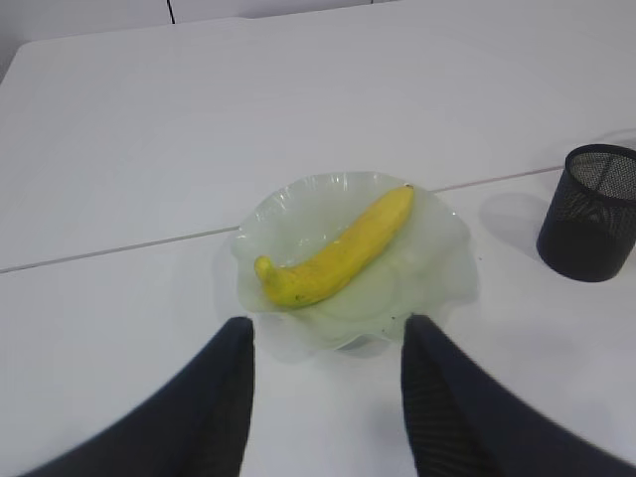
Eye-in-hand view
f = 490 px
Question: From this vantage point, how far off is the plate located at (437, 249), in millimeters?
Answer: about 470 millimeters

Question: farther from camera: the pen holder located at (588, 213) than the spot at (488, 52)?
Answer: no

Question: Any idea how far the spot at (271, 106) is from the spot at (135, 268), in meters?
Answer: about 0.335 meters

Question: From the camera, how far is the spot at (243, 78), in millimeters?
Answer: about 796 millimeters

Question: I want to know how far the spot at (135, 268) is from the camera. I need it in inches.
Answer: about 19.9 inches

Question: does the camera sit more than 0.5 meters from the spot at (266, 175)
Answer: yes

